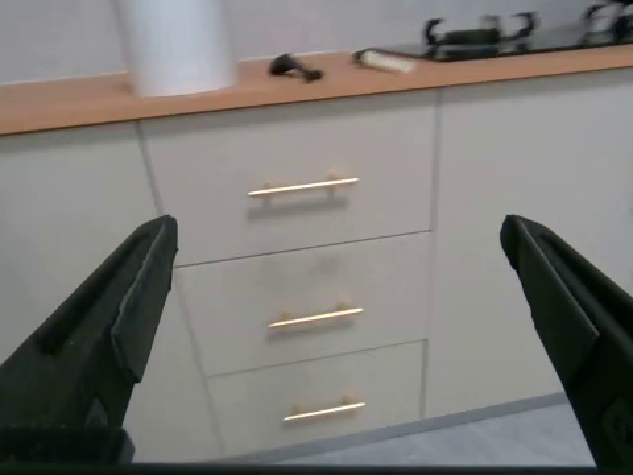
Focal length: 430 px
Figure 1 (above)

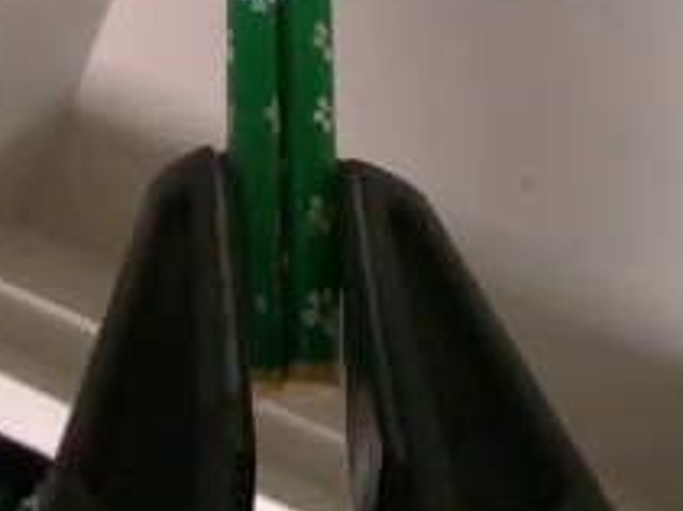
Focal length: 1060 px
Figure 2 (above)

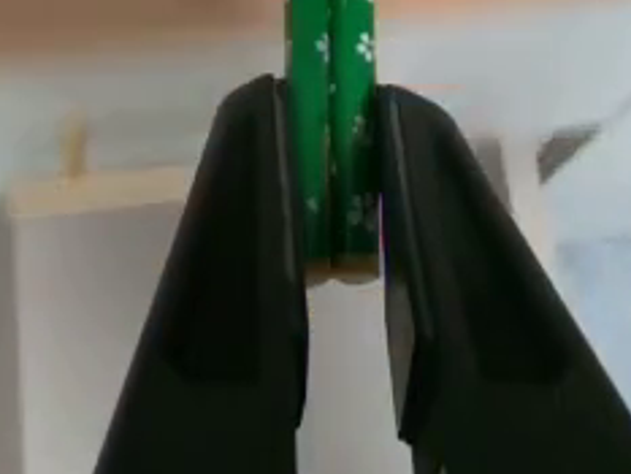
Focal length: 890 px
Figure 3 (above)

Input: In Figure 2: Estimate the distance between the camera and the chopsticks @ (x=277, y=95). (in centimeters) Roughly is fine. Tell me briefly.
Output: Close to 16 cm.
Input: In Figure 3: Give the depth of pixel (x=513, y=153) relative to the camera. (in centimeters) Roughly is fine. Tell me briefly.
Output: The camera is 51 cm from pixel (x=513, y=153).
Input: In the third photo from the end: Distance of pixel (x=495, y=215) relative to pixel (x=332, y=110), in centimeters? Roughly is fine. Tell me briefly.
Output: 35 cm
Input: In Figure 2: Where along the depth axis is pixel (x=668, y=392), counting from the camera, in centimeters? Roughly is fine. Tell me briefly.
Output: It's about 49 cm away.
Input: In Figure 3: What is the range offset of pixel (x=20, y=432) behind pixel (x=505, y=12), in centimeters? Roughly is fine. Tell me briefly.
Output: Roughly 33 cm farther from the camera.
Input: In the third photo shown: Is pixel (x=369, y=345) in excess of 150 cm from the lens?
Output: Nope.
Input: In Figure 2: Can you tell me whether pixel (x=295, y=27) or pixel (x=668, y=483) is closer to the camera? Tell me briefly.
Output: Pixel (x=295, y=27).
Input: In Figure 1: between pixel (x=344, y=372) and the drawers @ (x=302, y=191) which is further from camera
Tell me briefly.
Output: Pixel (x=344, y=372) is the farther one.
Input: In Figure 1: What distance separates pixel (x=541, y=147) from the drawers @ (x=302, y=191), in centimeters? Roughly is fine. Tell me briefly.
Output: Looks like 40 cm.
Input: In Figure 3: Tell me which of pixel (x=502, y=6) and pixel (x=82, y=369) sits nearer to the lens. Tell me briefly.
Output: Pixel (x=502, y=6) is in front.
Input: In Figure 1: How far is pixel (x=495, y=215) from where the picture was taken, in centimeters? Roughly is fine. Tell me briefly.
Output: The depth is 75 cm.
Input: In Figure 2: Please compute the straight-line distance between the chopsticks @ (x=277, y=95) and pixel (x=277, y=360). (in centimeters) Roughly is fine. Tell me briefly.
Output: Roughly 4 cm.
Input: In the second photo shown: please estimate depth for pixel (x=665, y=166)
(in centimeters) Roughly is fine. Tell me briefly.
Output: Around 50 cm.
